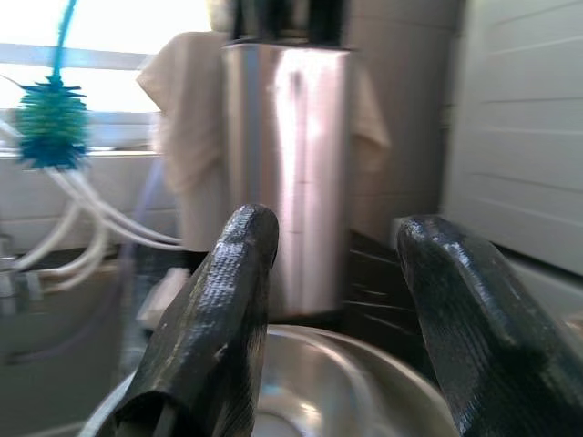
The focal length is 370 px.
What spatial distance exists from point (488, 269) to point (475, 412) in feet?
0.08

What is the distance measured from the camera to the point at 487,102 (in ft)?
1.41

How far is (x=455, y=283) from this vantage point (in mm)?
67

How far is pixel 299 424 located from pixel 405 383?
69 mm

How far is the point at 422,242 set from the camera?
0.08 m

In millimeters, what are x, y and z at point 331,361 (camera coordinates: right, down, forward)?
(26, 93, 225)

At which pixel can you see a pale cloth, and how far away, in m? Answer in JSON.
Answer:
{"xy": [188, 155], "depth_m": 0.374}

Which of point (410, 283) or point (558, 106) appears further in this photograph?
point (558, 106)

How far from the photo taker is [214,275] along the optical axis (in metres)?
0.06

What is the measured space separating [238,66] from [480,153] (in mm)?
322

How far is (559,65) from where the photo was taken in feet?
1.16

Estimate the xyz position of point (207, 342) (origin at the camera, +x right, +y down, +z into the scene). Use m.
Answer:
(-0.013, 0.020, 0.054)

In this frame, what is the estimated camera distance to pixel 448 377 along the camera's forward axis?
0.07 m

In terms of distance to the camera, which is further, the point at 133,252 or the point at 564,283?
the point at 133,252

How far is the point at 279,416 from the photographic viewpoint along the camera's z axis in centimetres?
21.6

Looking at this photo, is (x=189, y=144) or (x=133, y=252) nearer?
(x=189, y=144)

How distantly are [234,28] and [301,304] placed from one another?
24.9cm

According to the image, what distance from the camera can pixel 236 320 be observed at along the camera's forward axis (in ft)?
0.19
